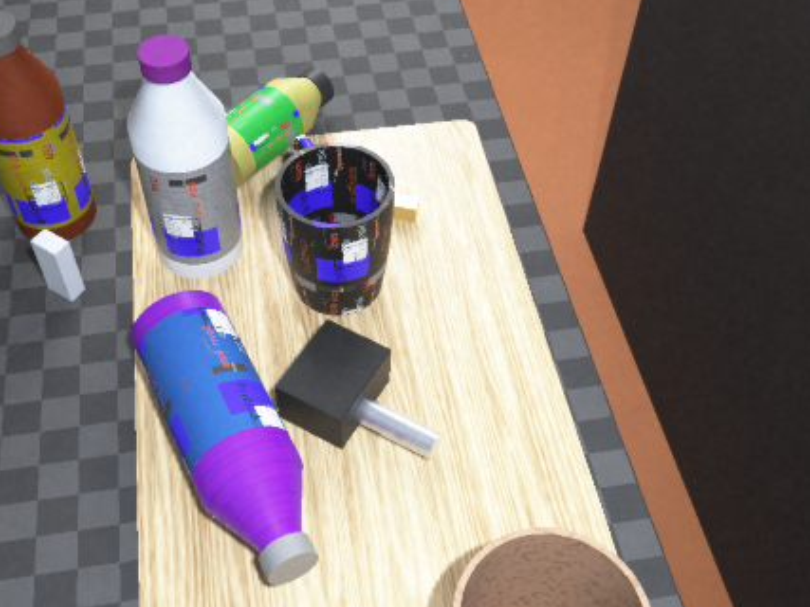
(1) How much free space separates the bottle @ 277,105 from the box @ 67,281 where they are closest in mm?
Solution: 134
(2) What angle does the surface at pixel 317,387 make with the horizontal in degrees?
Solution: 0
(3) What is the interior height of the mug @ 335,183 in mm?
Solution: 93
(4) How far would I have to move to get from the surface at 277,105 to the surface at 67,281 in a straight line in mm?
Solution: 204
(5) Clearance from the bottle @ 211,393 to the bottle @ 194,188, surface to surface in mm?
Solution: 54
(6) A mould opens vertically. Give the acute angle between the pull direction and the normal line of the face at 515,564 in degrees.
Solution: 88
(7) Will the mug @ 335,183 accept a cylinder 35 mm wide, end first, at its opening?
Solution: yep
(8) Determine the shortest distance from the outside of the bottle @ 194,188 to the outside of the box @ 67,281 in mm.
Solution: 56
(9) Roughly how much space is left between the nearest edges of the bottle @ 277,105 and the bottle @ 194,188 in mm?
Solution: 24
